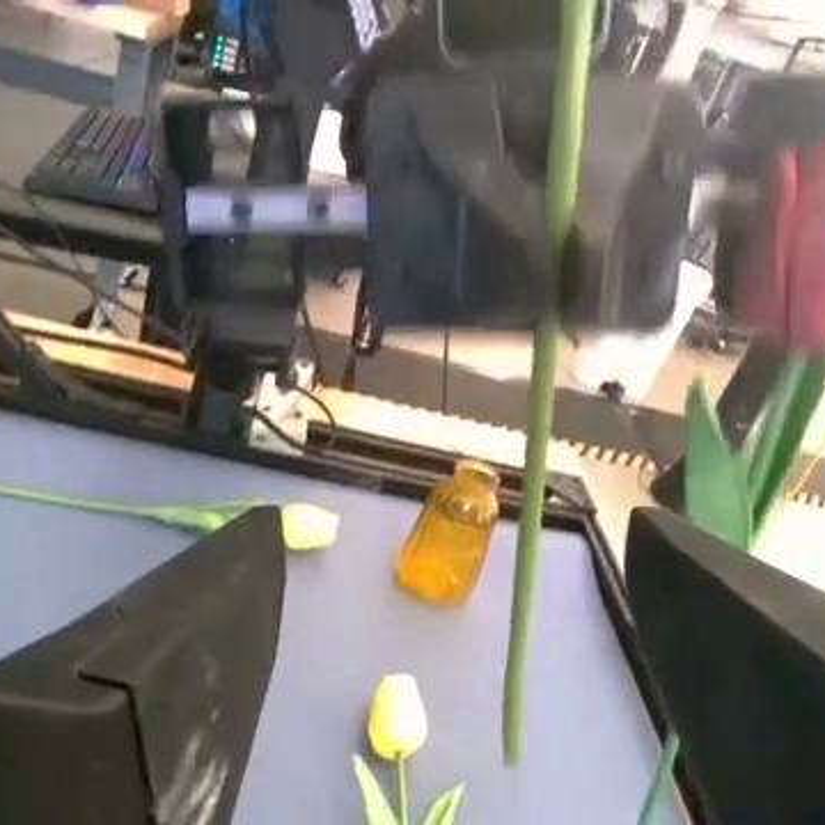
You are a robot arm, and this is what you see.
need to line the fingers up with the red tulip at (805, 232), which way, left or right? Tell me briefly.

Right, I think.

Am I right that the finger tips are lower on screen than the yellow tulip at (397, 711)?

No.

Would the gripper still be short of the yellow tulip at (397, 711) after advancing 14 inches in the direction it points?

No.

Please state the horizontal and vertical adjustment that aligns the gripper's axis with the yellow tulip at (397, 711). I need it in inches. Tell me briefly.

0.3 inches left and 10.7 inches down, roughly.

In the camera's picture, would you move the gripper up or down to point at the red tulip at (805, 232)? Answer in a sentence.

Nudge it up.

